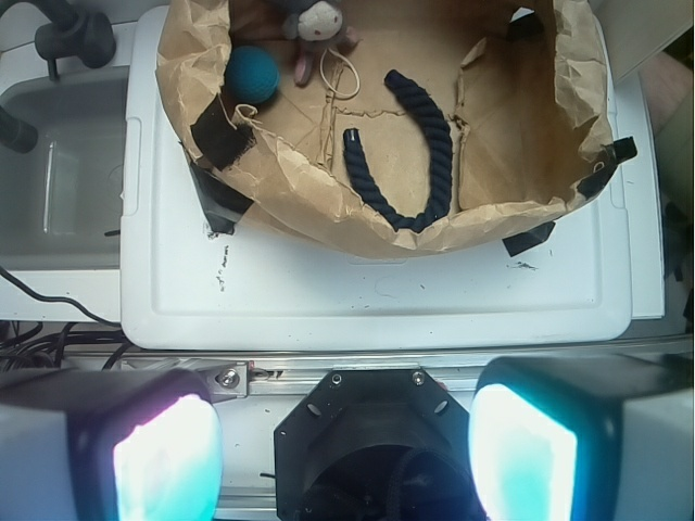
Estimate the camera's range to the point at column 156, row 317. 29 cm.
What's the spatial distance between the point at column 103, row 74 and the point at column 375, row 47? 25 cm.
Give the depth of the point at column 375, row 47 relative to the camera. 29 cm.
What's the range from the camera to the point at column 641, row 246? 28 cm.
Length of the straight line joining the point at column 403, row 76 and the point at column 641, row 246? 25 cm.
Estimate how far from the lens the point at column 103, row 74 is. 31 cm.
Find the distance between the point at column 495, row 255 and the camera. 28 cm.
